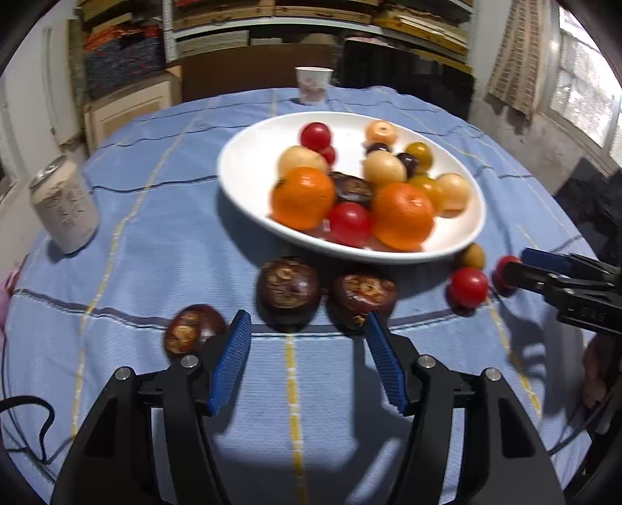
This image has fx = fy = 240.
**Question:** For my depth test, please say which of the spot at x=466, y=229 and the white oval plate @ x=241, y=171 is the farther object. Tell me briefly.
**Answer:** The white oval plate @ x=241, y=171 lies farther out.

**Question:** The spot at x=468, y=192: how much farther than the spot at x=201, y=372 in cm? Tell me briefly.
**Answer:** About 11.4 centimetres.

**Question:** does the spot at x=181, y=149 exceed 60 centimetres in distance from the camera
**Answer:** no

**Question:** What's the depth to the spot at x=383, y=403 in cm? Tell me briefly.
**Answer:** Estimated at 10.7 centimetres.

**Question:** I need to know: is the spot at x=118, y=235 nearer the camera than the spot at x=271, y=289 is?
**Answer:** no

